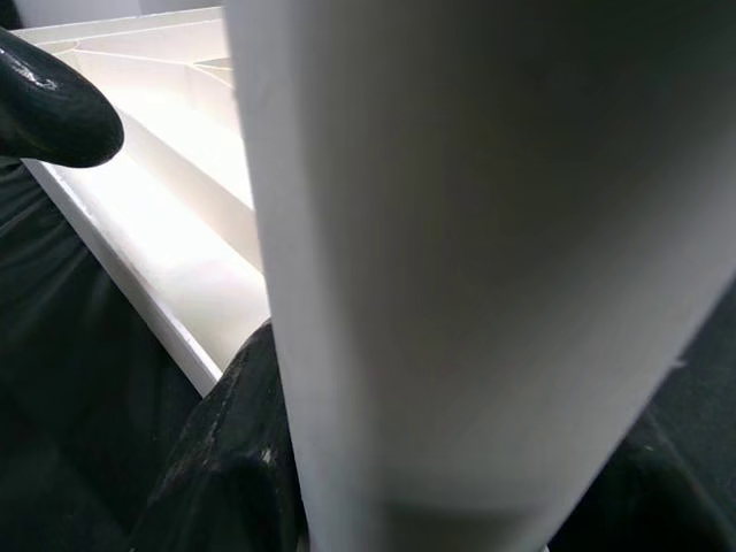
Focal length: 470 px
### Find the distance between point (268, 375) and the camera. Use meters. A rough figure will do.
0.07 meters

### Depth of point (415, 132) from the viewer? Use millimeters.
45 millimeters

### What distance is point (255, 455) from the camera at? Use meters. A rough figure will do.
0.06 meters

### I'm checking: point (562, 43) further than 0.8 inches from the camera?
yes

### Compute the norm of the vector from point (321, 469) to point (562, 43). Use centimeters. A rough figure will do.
5 centimeters

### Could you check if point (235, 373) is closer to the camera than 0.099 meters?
yes

